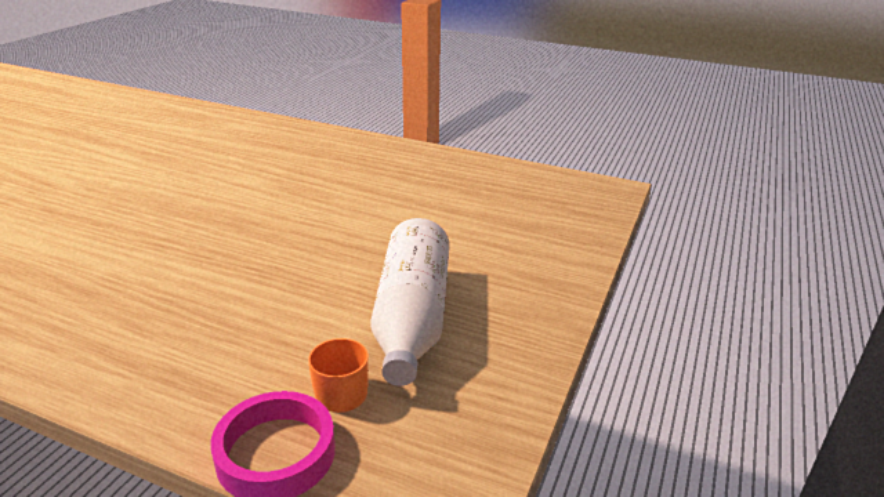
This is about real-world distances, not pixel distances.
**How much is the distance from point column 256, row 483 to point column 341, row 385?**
0.11 meters

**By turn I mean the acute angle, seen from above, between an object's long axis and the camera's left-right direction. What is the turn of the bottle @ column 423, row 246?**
87 degrees

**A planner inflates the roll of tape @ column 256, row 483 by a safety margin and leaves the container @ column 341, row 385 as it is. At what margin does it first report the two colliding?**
0.01 meters

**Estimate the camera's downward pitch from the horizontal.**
31 degrees

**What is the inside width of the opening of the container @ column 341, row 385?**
0.05 meters

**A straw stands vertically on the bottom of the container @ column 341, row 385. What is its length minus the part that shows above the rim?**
0.04 meters

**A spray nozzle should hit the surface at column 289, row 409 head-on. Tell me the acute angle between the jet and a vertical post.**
90 degrees

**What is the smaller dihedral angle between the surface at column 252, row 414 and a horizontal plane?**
89 degrees

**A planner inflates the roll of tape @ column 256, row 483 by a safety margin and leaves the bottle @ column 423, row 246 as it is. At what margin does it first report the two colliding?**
0.06 meters

